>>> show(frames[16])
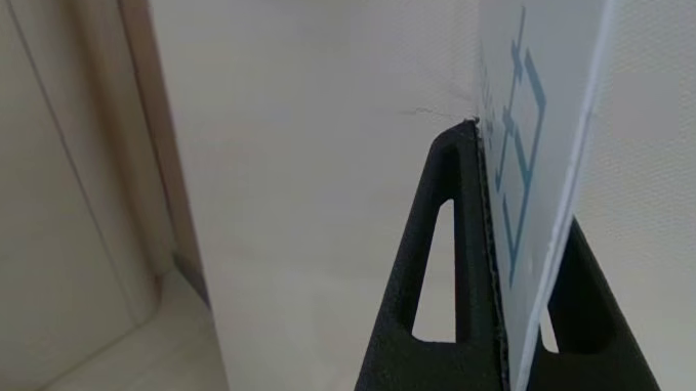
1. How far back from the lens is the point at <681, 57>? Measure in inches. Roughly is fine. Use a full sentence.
The z-distance from the camera to the point at <681, 57> is 6 in.
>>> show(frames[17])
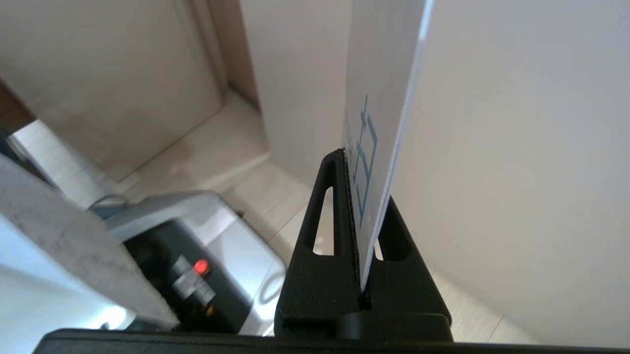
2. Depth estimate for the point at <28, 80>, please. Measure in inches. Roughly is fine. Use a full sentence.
The point at <28, 80> has a depth from the camera of 24 in.
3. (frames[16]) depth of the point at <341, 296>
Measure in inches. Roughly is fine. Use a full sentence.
Measured from the camera, the point at <341, 296> is 13 in away.
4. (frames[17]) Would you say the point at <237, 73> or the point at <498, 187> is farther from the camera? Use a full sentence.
Given the point at <237, 73> and the point at <498, 187>, the farther one from the lens is the point at <237, 73>.
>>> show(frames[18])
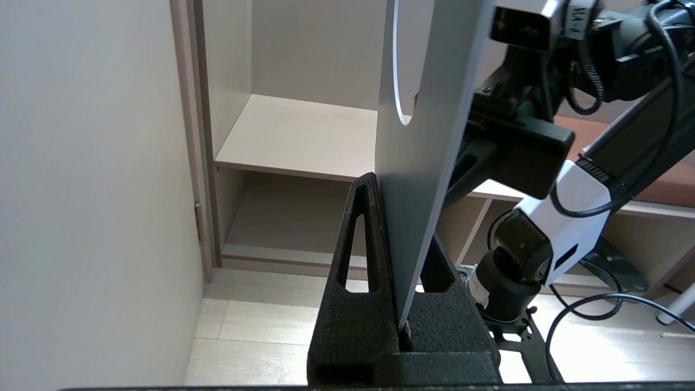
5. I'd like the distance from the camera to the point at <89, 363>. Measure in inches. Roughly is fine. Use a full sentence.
The distance from the camera to the point at <89, 363> is 16 in.
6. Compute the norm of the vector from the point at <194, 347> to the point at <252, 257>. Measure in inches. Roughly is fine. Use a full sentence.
The vector from the point at <194, 347> to the point at <252, 257> has a length of 12 in.
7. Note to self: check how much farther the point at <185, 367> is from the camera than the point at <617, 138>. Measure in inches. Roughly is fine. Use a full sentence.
Compared with the point at <617, 138>, the point at <185, 367> is farther from the lens by 18 in.
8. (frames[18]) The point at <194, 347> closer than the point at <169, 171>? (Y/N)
N
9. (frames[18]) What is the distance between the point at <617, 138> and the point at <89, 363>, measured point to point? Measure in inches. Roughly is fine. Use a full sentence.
Taking depth into account, the point at <617, 138> and the point at <89, 363> are 25 in apart.
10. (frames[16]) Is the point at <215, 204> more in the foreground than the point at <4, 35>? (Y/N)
Y
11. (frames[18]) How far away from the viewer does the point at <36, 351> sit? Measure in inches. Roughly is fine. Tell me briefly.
The depth of the point at <36, 351> is 12 in.
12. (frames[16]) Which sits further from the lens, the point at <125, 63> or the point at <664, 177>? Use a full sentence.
Looking at the point at <664, 177> and the point at <125, 63>, the one further back is the point at <125, 63>.
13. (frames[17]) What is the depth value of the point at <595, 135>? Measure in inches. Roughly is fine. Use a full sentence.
From where the picture was taken, the point at <595, 135> is about 11 in away.
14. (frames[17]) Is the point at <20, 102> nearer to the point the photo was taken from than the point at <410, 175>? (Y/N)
N
